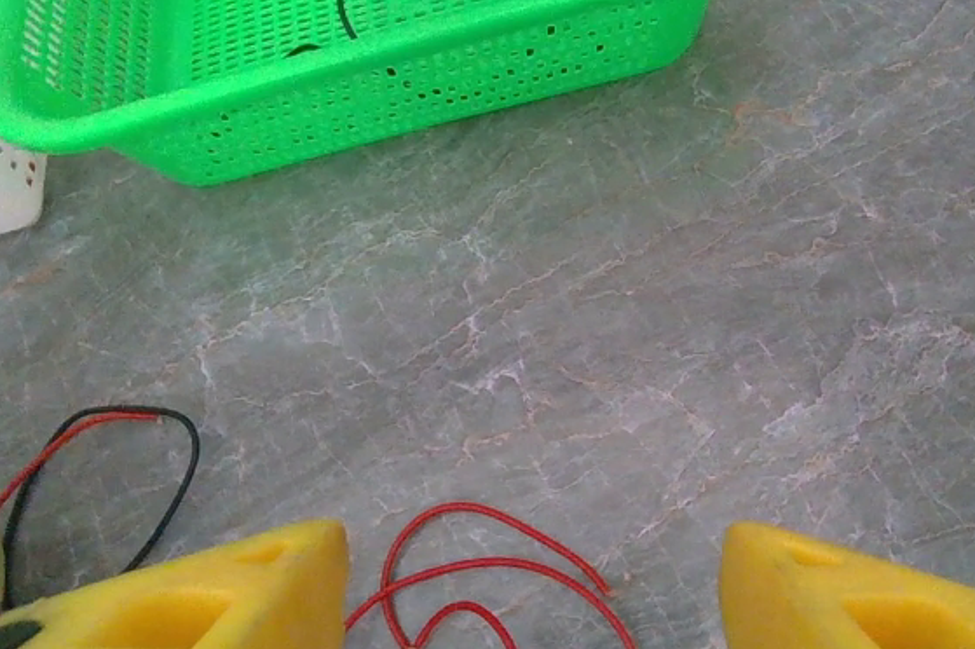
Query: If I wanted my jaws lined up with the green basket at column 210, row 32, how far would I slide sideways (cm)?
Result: left: 20.1
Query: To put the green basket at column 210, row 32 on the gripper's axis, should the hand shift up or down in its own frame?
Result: up
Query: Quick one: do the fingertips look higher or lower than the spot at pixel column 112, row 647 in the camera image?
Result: higher
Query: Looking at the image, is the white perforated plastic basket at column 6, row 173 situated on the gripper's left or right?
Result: left
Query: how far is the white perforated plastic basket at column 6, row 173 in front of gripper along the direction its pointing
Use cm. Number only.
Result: 27.7
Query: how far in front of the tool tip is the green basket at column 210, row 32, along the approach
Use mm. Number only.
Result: 380
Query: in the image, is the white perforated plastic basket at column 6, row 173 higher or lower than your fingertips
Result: higher
